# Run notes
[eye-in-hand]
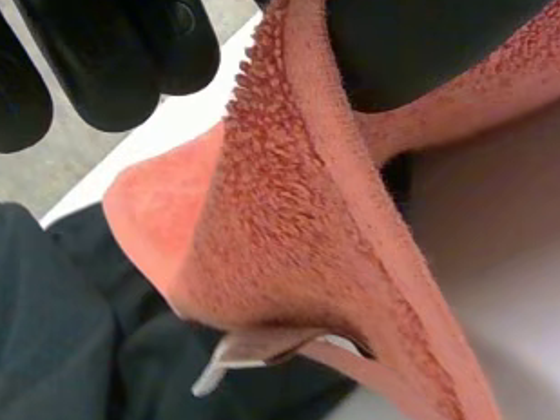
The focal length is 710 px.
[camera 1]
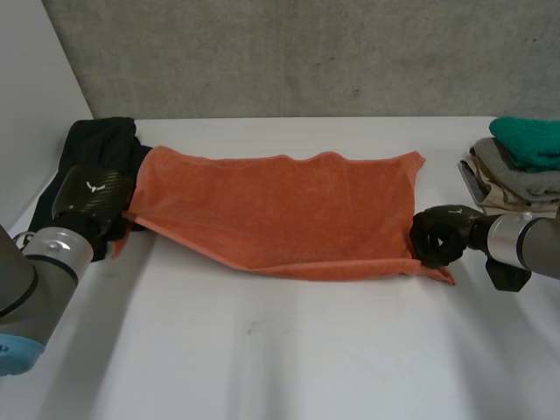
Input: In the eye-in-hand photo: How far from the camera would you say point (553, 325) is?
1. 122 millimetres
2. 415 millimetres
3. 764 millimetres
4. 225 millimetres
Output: 4. 225 millimetres
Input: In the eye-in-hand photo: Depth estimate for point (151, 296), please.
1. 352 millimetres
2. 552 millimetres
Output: 1. 352 millimetres
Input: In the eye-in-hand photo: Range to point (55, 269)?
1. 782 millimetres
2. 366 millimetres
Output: 2. 366 millimetres
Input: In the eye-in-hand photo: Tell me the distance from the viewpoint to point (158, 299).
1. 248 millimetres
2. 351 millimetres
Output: 2. 351 millimetres
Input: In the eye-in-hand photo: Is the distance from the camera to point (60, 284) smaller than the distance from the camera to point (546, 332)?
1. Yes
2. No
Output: 2. No
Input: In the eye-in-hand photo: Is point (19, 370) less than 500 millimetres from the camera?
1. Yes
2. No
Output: 1. Yes
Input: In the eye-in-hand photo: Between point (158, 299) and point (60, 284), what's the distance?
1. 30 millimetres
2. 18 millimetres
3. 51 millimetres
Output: 3. 51 millimetres
